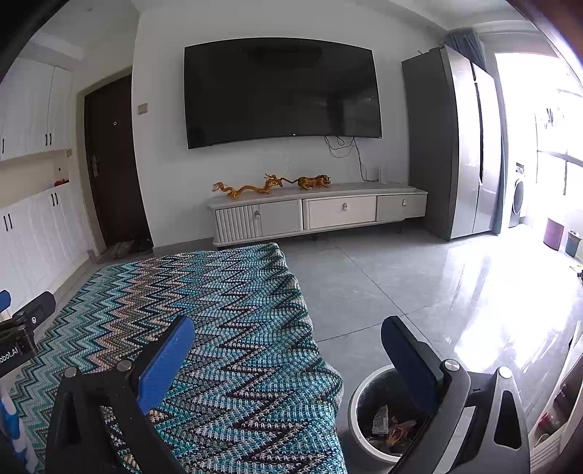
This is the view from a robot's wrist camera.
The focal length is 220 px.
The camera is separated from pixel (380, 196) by one hundred sixty-two centimetres.
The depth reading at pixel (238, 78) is one hundred twenty-three centimetres.
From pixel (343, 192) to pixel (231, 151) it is eighty-seven centimetres.
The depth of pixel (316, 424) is seventeen centimetres.
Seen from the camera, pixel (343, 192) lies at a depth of one hundred fifty-five centimetres.
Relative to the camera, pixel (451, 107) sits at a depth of one hundred thirteen centimetres.
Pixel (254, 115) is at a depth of one hundred thirty-nine centimetres.
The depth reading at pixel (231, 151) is one hundred fifty centimetres.
